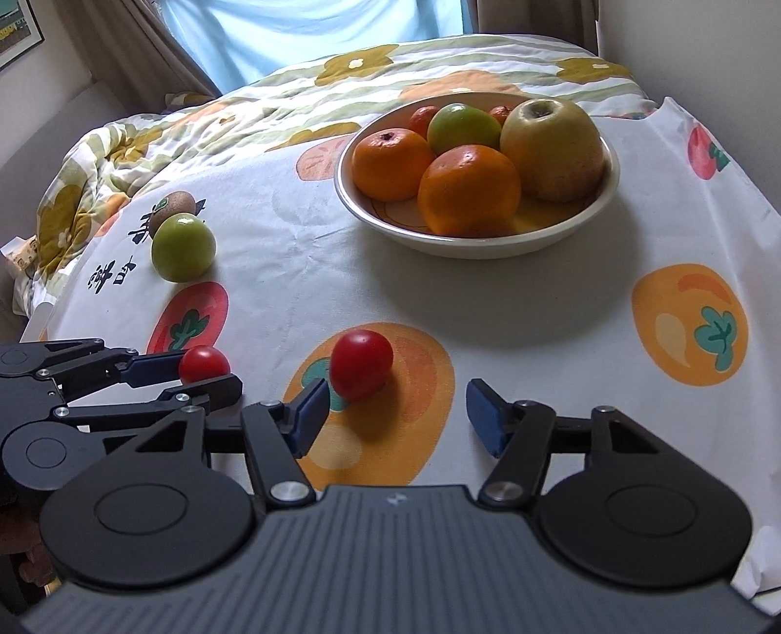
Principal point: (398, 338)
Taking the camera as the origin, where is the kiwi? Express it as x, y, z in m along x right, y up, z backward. (-0.206, 0.092, -0.289)
